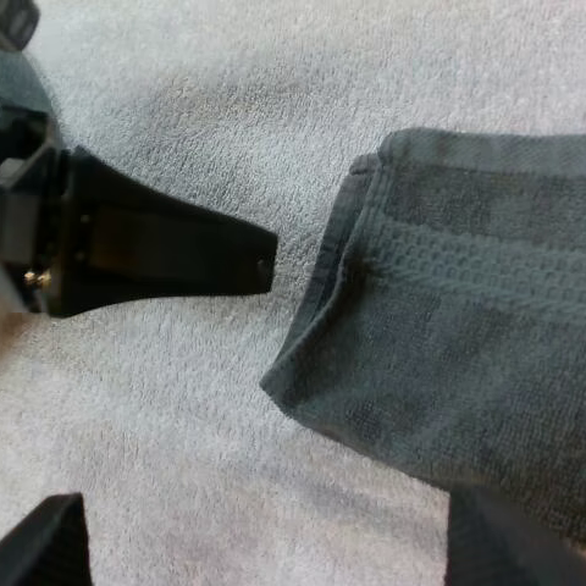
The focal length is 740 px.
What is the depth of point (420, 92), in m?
0.35
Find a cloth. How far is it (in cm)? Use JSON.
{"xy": [443, 348], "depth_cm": 32.1}
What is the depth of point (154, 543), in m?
0.39
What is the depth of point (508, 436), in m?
0.30
